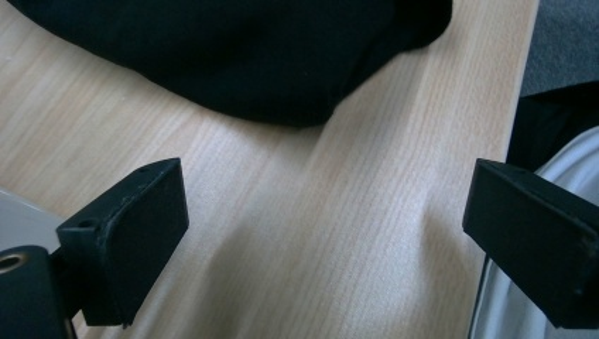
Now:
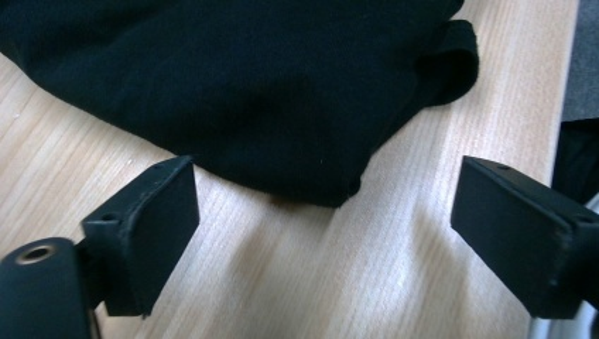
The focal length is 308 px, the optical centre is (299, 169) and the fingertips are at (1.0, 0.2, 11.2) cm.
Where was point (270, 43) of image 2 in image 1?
out of view
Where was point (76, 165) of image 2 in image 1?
[71, 102]
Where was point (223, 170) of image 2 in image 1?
[215, 102]
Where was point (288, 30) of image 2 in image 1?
out of view
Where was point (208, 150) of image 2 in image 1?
[200, 80]
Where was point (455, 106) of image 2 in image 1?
[432, 50]
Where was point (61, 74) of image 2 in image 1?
[57, 6]
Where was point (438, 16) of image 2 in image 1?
out of view
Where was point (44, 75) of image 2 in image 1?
[40, 9]
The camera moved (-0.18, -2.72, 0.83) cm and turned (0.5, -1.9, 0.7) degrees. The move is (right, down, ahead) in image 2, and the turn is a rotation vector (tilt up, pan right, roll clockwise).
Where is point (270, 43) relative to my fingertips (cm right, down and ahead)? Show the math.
Match in image 1: out of view, so can't triangulate
Depth ≈ 11.8 cm
Right of the camera = (x - centre x) * depth / focal length = (270 - 299) * 11.8 / 308 = -1.1 cm
Down from the camera = (y - centre y) * depth / focal length = (43 - 169) * 11.8 / 308 = -4.8 cm
From the fingertips = (right, down, depth) - fingertips = (-1.1, -4.8, 11.8) - (1.0, 0.2, 11.2) = (-2.1, -5.0, 0.6) cm
If I closed now, would that point be between the fingertips? no
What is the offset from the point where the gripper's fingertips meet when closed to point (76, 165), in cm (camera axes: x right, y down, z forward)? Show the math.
Match in image 1: (71, 102)
Lens distortion: small
Without the rotation = (71, 102) rotated by (-0.5, 1.9, -0.7) degrees = (86, 109)
Shift in y = 109 - 165 = -56 px
Pixels from centre = 109 - 169 = -60 px
Depth = (focal length * move down - pixels from centre * move ahead) / shift = (308 * (-2.72) - (-60) * 0.83) / (-56) = (-837.76 - (-49.8)) / (-56) = -787.96 / (-56) = 14.1 cm
Right of the camera = (x - centre x) * depth / focal length = (76 - 299) * 14.1 / 308 = -10.2 cm
Down from the camera = (y - centre y) * depth / focal length = (165 - 169) * 14.1 / 308 = -0.2 cm
From the fingertips = (right, down, depth) - fingertips = (-10.2, -0.2, 14.1) - (1.0, 0.2, 11.2) = (-11.2, -0.4, 2.9) cm
If I closed now, would that point be between the fingertips? no
